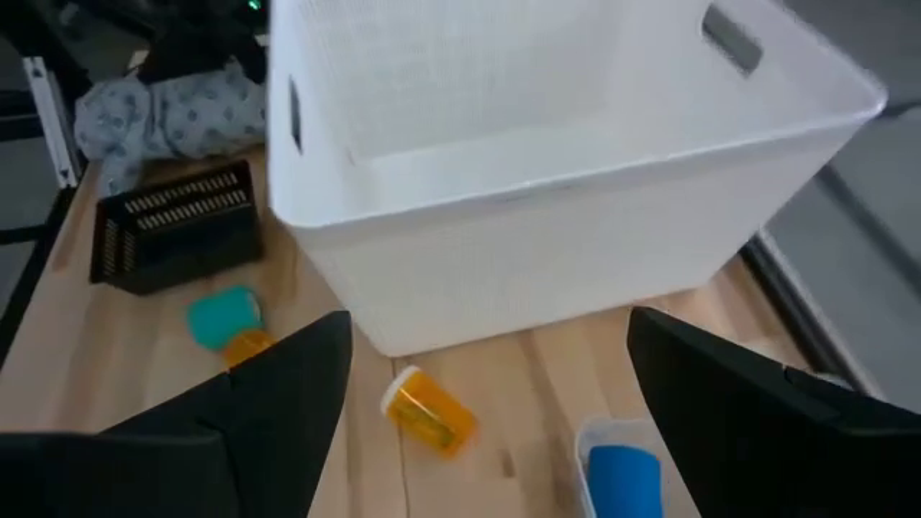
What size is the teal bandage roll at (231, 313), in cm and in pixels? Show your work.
True span ≈ 6.2 cm
Edges: (191, 334), (256, 302)
Span in pixels = √((256 − 191)² + (334 − 302)²) = 72 px
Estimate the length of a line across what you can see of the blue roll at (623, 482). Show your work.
True span ≈ 5.0 cm
Edges: (587, 482), (659, 482)
Span in pixels = 659 − 587 = 72 px
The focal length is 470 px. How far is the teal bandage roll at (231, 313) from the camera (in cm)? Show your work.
Depth = focal length × true span ÷ span in pixels = 470 × 6.2 ÷ 72 = 40.5 cm
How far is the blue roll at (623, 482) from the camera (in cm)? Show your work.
Depth = focal length × true span ÷ span in pixels = 470 × 5.0 ÷ 72 = 32.6 cm
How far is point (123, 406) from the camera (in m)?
0.420
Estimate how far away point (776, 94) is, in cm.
34.6
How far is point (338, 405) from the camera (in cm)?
9.7
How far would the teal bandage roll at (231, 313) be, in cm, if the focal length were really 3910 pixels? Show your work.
Depth = focal length × true span ÷ span in pixels = 3910 × 6.2 ÷ 72 = 336.7 cm
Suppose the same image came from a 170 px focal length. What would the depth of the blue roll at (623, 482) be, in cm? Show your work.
Depth = focal length × true span ÷ span in pixels = 170 × 5.0 ÷ 72 = 11.8 cm
